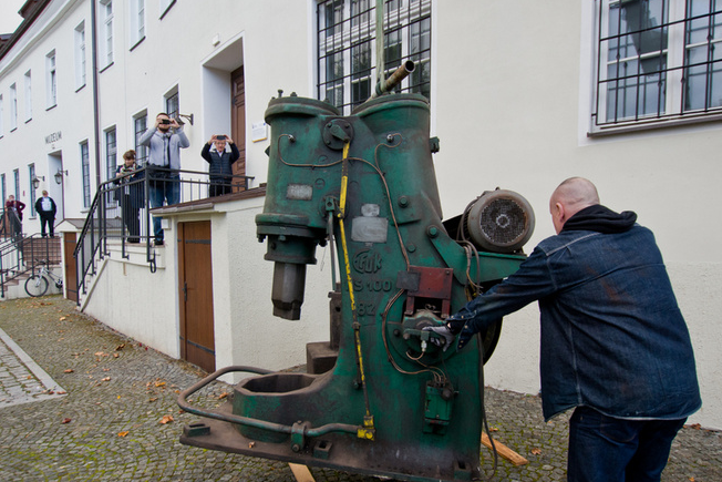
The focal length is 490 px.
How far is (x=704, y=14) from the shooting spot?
13.2ft

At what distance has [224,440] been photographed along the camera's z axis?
285 cm

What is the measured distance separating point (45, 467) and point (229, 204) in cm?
283

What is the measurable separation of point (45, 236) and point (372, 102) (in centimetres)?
1580

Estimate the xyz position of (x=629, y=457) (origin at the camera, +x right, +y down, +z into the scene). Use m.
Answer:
(1.08, 0.87, 1.92)

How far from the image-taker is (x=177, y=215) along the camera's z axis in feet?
20.3

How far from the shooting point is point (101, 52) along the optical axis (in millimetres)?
14252

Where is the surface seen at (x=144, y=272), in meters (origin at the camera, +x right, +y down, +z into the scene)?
(-3.30, 0.48, 7.33)

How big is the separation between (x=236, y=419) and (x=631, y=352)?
6.76ft

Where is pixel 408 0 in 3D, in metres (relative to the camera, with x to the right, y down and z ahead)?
(0.59, -3.03, 6.33)

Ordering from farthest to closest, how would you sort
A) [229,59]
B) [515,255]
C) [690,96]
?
1. [229,59]
2. [690,96]
3. [515,255]

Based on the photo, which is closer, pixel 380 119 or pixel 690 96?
pixel 380 119

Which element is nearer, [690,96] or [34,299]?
[690,96]

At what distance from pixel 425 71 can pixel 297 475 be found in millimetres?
4860

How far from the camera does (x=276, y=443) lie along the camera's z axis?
111 inches

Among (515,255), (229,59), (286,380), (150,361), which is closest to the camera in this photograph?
(515,255)

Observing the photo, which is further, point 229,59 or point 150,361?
point 229,59

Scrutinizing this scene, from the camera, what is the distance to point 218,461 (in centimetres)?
345

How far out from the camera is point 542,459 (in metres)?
3.43

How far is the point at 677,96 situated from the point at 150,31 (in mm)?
11333

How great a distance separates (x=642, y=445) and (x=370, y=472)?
1.35m

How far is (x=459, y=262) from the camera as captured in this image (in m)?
2.65

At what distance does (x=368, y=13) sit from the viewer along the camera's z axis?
22.2 ft
